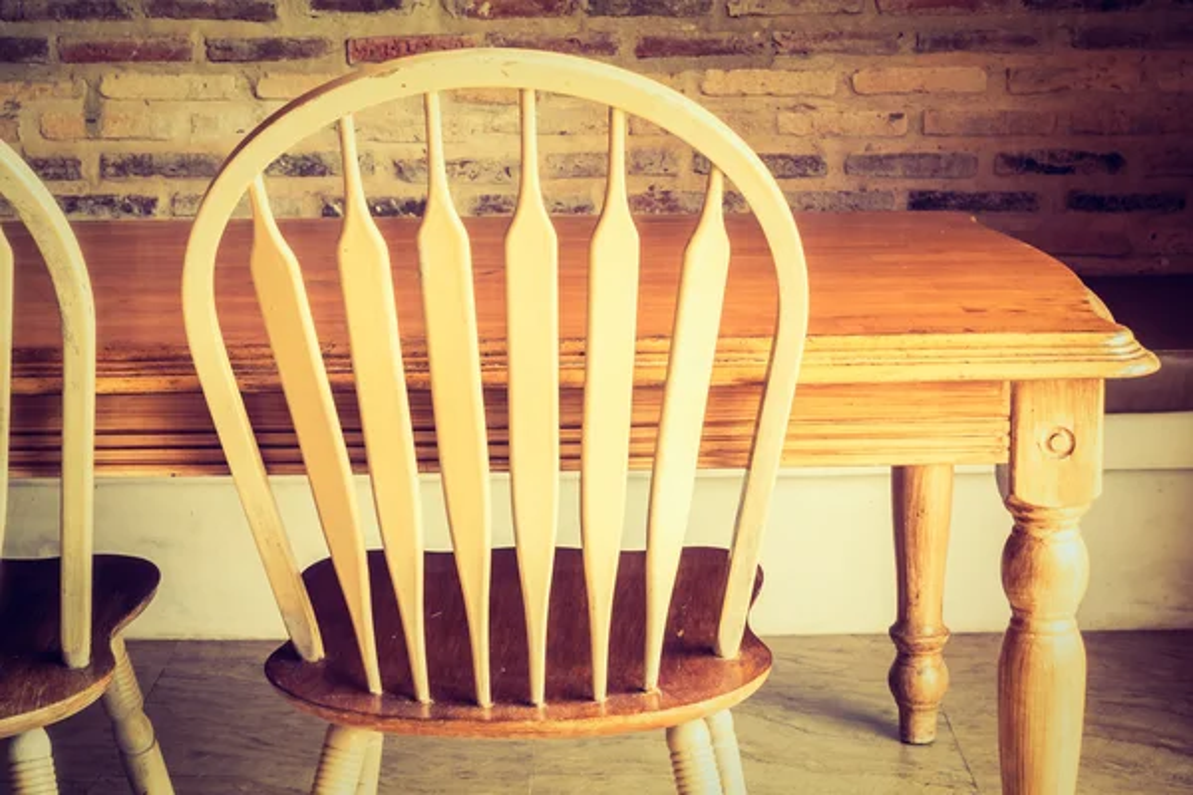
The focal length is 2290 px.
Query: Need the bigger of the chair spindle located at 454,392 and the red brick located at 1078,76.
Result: chair spindle
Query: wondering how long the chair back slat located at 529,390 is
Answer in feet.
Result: 1.6
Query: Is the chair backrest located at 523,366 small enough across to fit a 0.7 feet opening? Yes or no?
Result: No.
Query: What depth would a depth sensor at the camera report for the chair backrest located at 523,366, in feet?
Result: 6.0
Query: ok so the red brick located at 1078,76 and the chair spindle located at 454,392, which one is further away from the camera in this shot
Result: red brick
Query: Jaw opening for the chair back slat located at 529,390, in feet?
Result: 0.1
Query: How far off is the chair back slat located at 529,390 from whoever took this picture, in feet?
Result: 6.0
